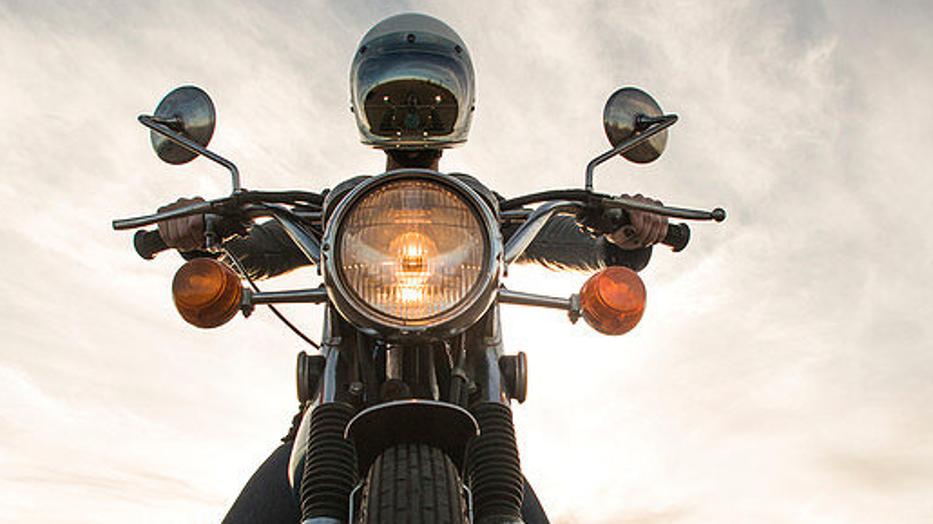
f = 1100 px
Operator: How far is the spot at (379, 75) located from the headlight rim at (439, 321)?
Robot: My estimate is 1.7 feet.
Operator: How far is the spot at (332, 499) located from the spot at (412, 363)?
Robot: My estimate is 0.7 feet.
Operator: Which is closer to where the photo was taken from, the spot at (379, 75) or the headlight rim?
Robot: The headlight rim is nearer.
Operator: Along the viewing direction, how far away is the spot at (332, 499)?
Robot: Roughly 3.8 feet from the viewpoint.
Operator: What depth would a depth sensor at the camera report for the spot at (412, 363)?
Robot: Estimated at 4.2 feet.
